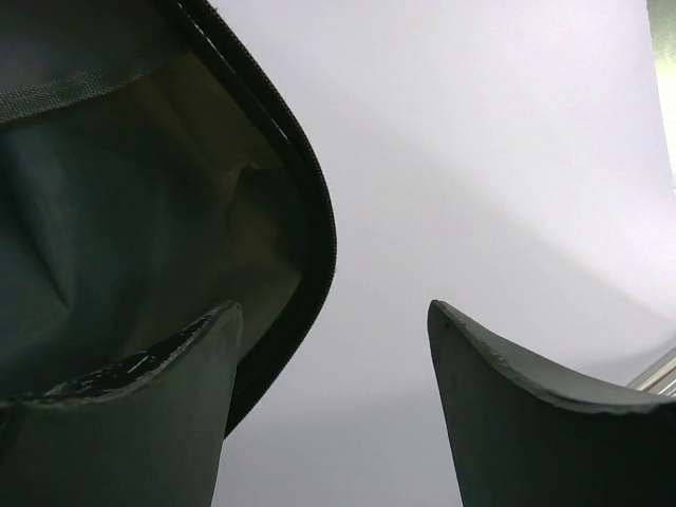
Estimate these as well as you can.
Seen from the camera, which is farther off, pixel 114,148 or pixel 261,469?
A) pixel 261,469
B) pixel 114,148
A
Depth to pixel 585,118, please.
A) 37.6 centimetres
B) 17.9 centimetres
A
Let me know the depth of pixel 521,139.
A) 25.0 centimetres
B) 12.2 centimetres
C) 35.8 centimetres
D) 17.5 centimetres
C
